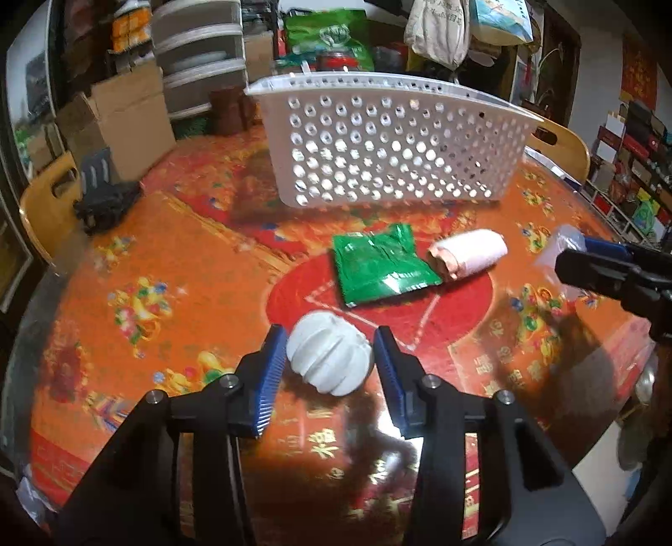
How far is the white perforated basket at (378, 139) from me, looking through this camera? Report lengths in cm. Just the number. 18.9
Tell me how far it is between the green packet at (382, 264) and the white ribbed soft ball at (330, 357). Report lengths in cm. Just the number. 9.5
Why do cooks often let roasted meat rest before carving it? Resting helps the meat hold on to its juices when it is cut.
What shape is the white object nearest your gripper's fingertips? It is roughly round, like a small bun with swirled ridges.
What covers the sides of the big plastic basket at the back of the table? Rows of small holes
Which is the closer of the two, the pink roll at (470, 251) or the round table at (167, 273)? pink roll
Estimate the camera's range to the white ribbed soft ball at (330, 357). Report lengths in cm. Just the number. 10.3
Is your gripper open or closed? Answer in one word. Open
